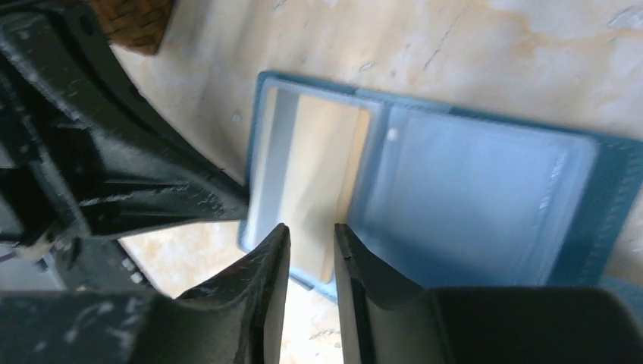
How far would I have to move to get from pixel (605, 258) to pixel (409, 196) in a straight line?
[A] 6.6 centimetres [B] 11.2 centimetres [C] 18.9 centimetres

A

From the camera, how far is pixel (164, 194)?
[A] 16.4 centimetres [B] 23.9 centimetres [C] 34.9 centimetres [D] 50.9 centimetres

A

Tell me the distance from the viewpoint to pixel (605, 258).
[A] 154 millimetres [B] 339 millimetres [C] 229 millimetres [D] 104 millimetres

D

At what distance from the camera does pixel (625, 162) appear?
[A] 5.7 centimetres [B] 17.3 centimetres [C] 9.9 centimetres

C

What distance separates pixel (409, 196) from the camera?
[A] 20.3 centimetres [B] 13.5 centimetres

B

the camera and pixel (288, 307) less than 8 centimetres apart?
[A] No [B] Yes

A

